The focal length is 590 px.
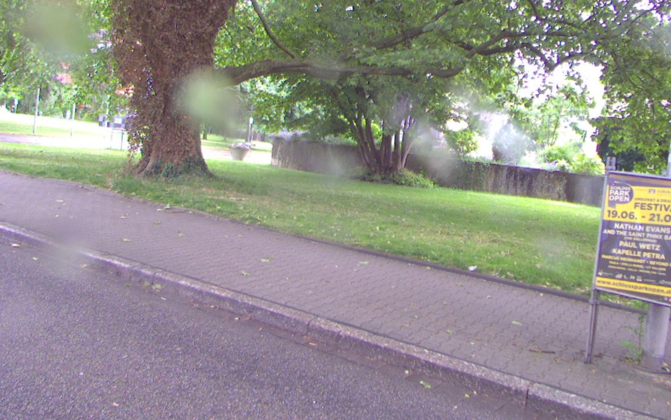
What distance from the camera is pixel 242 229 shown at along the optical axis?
373 inches

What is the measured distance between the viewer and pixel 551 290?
23.2 feet

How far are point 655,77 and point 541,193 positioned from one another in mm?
11375

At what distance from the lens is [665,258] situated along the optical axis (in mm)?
4359

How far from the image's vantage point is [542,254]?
898 cm

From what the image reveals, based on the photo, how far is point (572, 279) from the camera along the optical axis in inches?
292

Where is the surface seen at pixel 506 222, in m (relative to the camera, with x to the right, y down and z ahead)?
(4.06, 0.28, 13.85)

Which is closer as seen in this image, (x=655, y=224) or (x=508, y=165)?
(x=655, y=224)

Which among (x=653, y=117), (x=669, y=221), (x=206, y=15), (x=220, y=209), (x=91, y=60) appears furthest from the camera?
(x=91, y=60)

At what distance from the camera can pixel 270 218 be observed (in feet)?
33.3

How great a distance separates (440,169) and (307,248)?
756 inches

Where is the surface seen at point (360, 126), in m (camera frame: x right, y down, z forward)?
(1.16, -3.63, 26.45)

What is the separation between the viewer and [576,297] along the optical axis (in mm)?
6836

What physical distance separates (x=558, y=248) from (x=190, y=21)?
30.0 ft

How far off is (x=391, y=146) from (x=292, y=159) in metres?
6.02

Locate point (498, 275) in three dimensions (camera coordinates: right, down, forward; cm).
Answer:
(210, 80, 755)

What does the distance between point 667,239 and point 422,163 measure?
75.7 feet

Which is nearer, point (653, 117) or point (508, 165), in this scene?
point (653, 117)

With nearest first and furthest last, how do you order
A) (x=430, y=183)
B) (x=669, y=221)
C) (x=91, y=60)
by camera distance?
(x=669, y=221), (x=91, y=60), (x=430, y=183)

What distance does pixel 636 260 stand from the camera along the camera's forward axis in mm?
4475

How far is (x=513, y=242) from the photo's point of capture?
32.5 ft

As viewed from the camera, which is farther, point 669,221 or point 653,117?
point 653,117

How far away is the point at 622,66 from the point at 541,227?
16.1 ft
